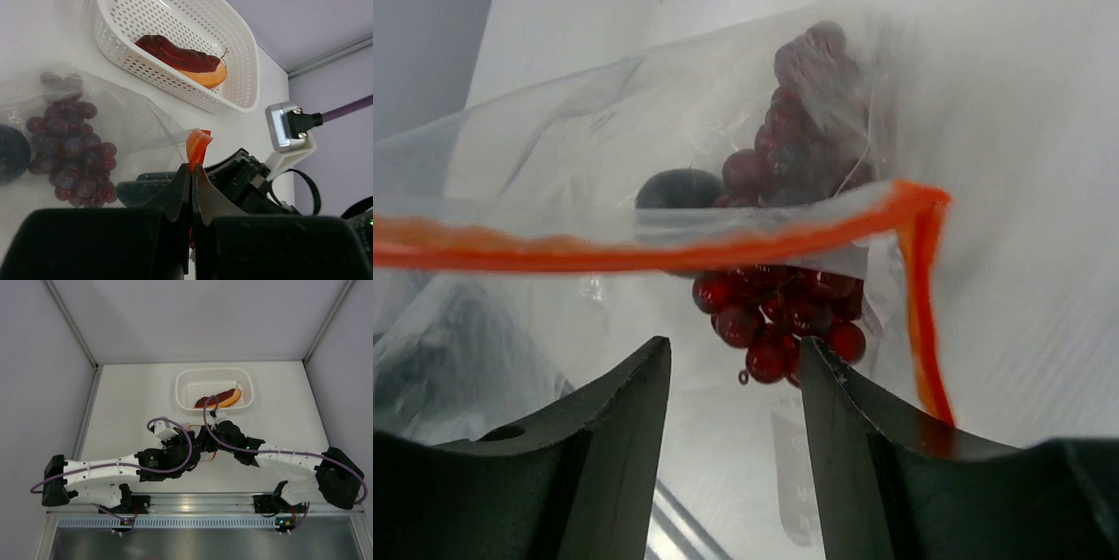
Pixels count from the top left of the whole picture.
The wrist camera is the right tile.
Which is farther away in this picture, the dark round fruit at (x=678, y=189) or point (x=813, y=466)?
The dark round fruit at (x=678, y=189)

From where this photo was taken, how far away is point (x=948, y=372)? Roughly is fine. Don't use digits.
Two hundred nine millimetres

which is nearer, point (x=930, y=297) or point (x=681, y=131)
Point (x=930, y=297)

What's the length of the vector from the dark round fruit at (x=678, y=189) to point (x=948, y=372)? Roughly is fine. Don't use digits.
One hundred sixty-two millimetres

